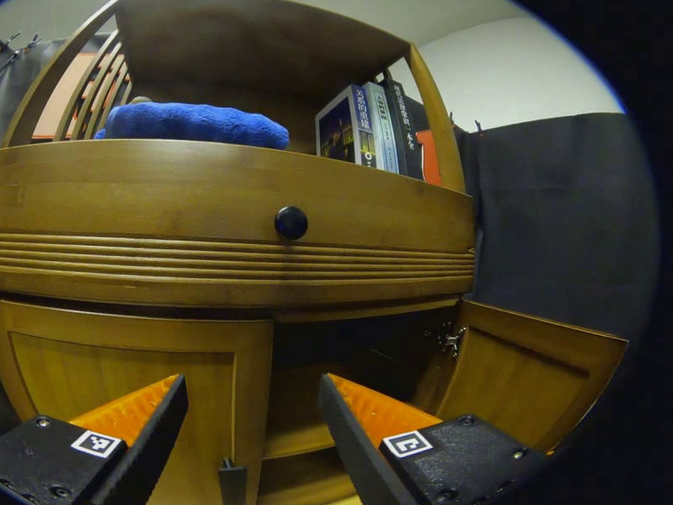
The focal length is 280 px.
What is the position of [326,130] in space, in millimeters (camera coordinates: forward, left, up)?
(485, 6, 266)

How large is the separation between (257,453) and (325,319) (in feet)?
0.602

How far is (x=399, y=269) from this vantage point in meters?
0.257

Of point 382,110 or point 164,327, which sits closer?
point 164,327

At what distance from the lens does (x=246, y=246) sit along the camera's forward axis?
0.185 meters

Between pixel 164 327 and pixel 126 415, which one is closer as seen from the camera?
pixel 126 415

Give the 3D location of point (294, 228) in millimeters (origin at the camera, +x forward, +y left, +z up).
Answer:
(187, 29, 19)

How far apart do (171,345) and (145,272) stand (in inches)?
2.56

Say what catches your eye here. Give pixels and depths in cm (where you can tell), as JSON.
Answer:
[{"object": "wooden shoe cabinet", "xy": [222, 199], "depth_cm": 17.8}, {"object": "blue towel", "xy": [192, 124], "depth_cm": 18.1}, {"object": "round black knob", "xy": [291, 223], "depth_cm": 18.6}, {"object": "dark handle", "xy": [231, 482]}]

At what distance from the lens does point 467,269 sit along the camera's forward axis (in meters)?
0.317

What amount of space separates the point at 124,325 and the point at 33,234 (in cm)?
10.7

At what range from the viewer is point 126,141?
0.140m

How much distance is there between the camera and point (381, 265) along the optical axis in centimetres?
24.6

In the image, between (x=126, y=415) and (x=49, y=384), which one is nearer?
(x=126, y=415)

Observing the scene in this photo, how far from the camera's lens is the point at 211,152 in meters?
0.174

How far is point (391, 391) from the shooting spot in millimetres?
420

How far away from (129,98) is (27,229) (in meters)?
0.539

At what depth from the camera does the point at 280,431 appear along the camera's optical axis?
0.280m
